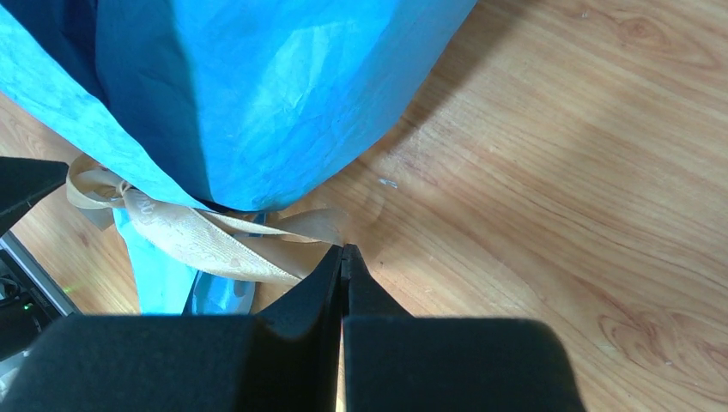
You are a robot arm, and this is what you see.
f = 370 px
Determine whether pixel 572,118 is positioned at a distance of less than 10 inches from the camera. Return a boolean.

True

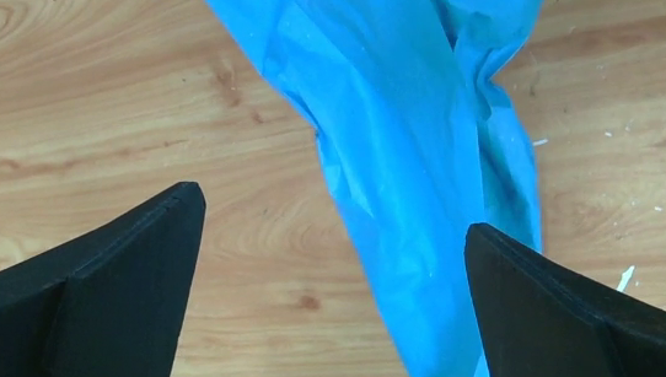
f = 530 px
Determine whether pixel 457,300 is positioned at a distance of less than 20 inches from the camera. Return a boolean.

True

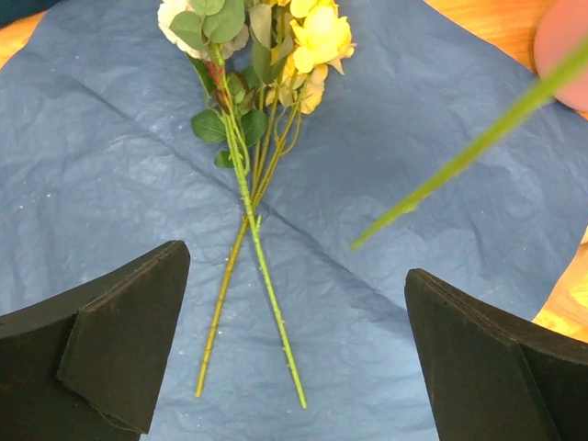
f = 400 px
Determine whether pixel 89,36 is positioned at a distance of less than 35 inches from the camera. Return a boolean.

True

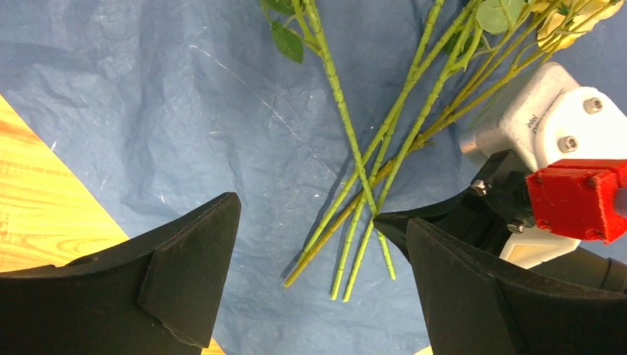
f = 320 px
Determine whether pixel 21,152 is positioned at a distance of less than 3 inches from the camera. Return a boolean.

False

